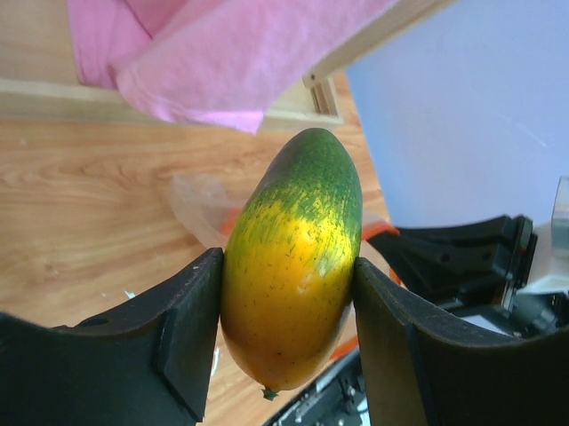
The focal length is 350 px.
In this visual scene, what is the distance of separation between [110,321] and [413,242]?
0.269m

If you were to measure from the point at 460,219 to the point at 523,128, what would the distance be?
222mm

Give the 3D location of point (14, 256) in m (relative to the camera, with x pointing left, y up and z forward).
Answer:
(0.256, -0.038, 0.319)

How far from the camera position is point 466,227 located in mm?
284

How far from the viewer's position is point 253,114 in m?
0.282

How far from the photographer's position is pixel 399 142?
32.92 inches

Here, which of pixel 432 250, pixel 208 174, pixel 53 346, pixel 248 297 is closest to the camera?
pixel 53 346

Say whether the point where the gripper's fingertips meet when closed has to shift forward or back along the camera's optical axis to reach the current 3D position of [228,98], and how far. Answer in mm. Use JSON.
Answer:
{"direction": "forward", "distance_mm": 95}

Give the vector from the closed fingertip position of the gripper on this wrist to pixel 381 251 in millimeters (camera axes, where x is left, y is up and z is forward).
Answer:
(-85, -14, 170)

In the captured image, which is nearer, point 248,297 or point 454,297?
point 248,297

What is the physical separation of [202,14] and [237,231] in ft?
0.477

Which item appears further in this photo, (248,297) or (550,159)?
(550,159)

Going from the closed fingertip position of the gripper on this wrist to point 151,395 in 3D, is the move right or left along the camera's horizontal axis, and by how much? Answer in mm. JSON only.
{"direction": "left", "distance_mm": 28}

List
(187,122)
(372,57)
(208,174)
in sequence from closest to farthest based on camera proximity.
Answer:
(187,122)
(208,174)
(372,57)

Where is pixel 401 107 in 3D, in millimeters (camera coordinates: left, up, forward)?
(-264, 257, 818)

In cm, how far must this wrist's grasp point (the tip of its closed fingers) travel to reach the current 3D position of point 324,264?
3.3

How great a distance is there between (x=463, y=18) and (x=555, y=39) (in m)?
0.172

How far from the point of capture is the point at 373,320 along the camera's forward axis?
0.105m

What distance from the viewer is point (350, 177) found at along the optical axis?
0.154 meters

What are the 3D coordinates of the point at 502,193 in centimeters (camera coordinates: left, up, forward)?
(-44.2, 4.6, 71.4)

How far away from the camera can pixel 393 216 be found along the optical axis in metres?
0.881

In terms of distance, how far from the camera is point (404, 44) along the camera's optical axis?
2.580 ft

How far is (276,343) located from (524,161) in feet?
2.459

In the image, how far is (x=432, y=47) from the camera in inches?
29.52

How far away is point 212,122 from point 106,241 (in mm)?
207

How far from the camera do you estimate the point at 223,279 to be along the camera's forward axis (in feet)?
0.428

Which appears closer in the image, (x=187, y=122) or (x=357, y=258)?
(x=357, y=258)
